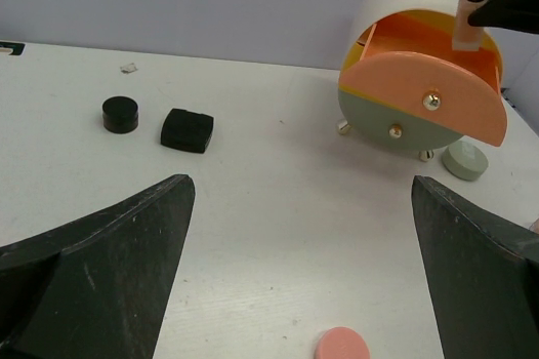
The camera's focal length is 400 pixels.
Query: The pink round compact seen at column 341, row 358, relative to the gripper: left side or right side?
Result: Right.
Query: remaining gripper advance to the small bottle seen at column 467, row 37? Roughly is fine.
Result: 32 cm.
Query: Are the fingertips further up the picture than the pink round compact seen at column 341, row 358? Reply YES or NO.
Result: YES.
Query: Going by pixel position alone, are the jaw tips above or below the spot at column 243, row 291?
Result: Above.
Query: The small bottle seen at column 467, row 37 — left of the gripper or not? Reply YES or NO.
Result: NO.
